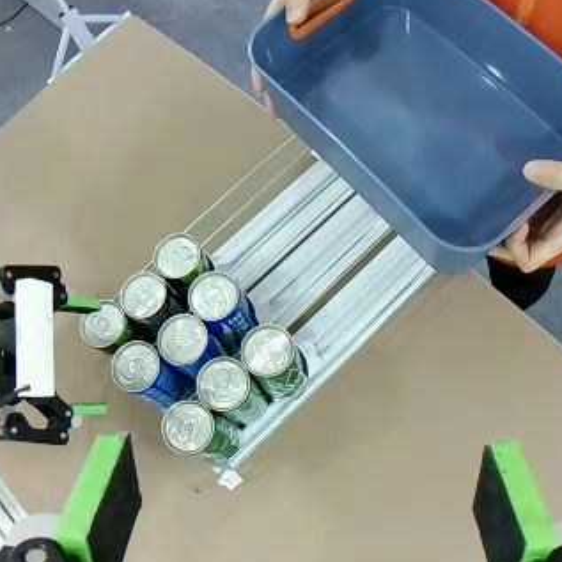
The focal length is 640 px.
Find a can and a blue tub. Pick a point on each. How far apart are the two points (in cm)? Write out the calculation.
Can: at (229, 392), depth ≈ 58.9 cm
Blue tub: at (410, 82), depth ≈ 60.9 cm
Gap across the image ≈ 35.0 cm
Depth gap = 60.9 - 58.9 = 2.0 cm
Straight-line distance = √(gap across the image² + depth gap²) = √(35.0² + 2.0²) = 35.1 cm
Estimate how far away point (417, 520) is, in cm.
65.7
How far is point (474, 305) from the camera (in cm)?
73.2
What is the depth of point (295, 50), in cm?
61.1
